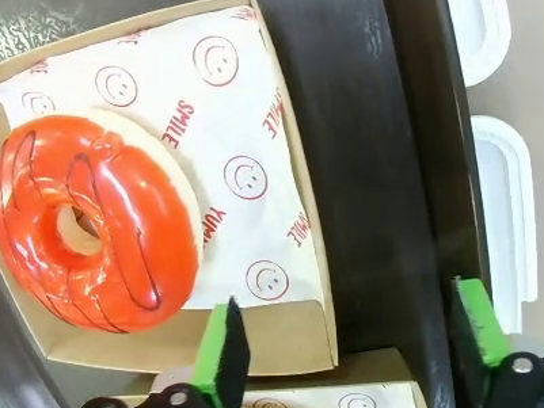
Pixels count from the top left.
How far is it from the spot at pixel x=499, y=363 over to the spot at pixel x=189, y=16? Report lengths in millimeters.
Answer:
It comes to 139 millimeters.
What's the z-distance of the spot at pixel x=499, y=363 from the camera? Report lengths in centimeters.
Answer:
I'd estimate 10.0 centimeters.
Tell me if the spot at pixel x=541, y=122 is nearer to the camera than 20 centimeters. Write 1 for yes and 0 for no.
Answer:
0
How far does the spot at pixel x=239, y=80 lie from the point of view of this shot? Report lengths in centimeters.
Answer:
The spot at pixel x=239, y=80 sits about 15.5 centimeters away.
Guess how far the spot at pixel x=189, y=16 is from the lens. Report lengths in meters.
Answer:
I'd estimate 0.156 meters.
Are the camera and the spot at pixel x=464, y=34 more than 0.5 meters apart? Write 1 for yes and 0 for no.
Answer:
0
